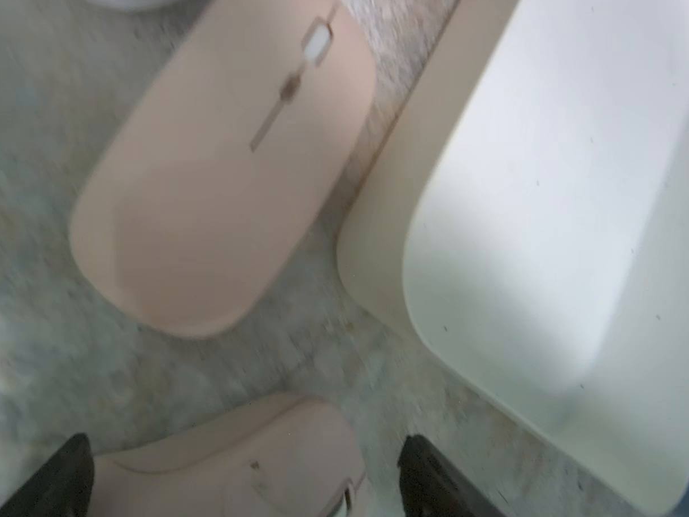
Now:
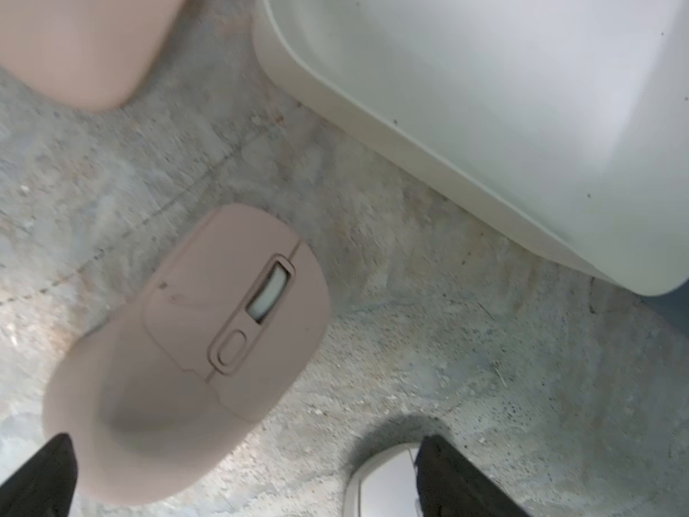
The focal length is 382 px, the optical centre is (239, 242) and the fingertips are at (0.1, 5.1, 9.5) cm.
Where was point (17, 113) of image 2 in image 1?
[98, 327]
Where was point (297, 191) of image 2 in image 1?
[359, 395]
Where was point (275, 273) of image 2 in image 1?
[343, 504]
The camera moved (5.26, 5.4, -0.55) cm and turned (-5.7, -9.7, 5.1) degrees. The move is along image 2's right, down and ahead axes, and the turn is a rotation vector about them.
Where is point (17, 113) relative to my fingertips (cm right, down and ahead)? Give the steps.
In image 1: (98, 327)
Lens distortion: small
Corrected for the turn = (98, 327) rotated by (5.7, 9.7, -5.1) degrees = (175, 294)
Disparity in y = 294 − 113 = 181 px
Pixels from centre = 294 − 242 = 52 px
Depth = (focal length × move down − pixels from centre × move ahead) / disparity = (382 × 5.4 − 52 × (-0.55)) / 181 = (2062.8 − (-28.6)) / 181 = 2091.4 / 181 = 11.6 cm
Right of the camera ≈ -6.8 cm
Down from the camera ≈ -3.6 cm
Offset = (right, down, depth) − fingertips = (-6.8, -3.6, 11.6) − (0.1, 5.1, 9.5) = (-6.9, -8.7, 2.1) cm
Between the fingers? no
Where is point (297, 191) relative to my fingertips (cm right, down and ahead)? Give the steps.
In image 1: (359, 395)
Lens distortion: small, but non-square pixels can throw off triangulation
Depth ≈ 14.8 cm
Right of the camera = (x − centre x) × depth / focal length = (297 − 239) × 14.8 / 382 = 2.2 cm
Down from the camera = (y − centre y) × depth / focal length = (191 − 242) × 14.8 / 382 = -2.0 cm
Offset = (right, down, depth) − fingertips = (2.2, -2.0, 14.8) − (0.1, 5.1, 9.5) = (2.1, -7.1, 5.3) cm
Between the fingers? no
